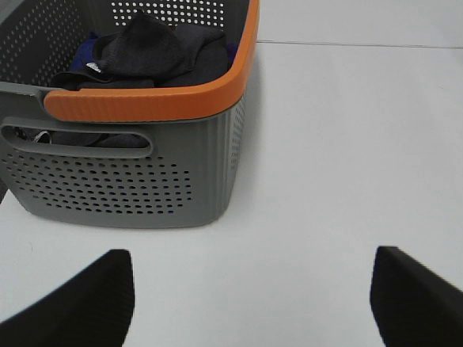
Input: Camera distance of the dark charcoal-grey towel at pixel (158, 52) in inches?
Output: 17.5 inches
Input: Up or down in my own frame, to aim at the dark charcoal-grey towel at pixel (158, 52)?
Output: Up
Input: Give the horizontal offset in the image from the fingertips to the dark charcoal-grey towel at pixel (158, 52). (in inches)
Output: 3.9 inches left
